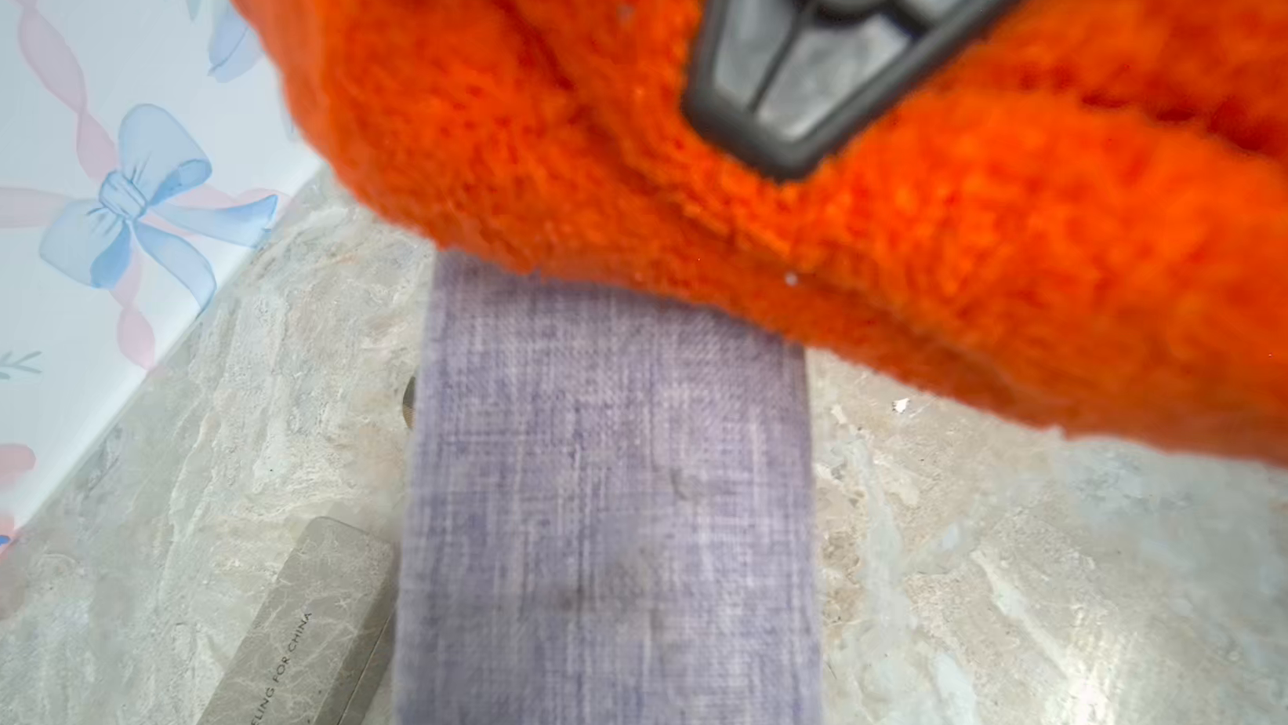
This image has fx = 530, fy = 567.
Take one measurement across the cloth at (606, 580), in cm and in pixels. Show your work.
True span ≈ 5.5 cm
Opposite edges: (401, 579), (813, 582)
Apparent span = sqrt((813 - 401)^2 + (582 - 579)^2) = 412 px
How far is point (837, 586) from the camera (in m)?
0.246
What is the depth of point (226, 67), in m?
0.446
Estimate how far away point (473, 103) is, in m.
0.061
